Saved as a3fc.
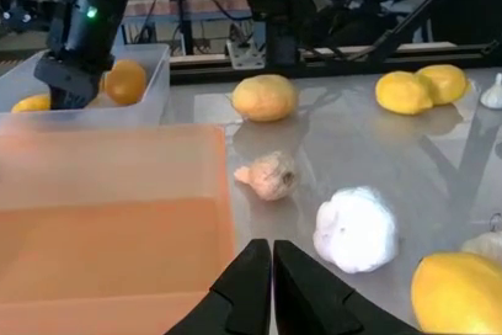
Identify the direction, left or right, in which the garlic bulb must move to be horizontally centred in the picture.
Left.
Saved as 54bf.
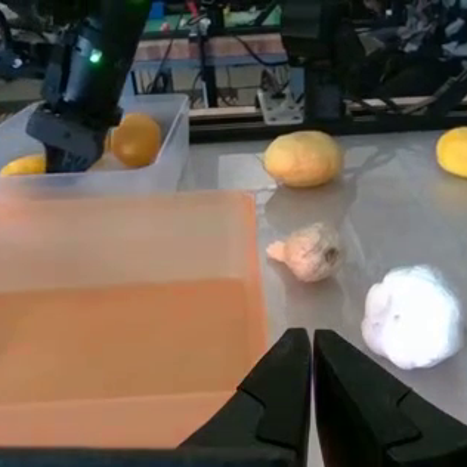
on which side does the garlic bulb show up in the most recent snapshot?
Right.
